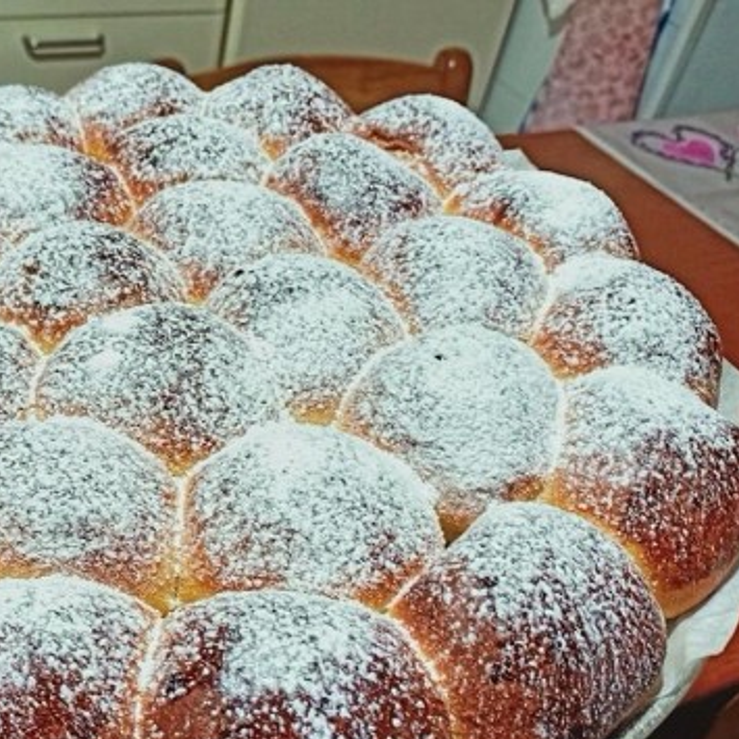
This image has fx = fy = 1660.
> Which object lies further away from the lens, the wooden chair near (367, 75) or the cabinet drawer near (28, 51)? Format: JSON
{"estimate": "cabinet drawer"}
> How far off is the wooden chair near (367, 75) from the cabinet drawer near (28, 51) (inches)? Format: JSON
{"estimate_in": 26.1}
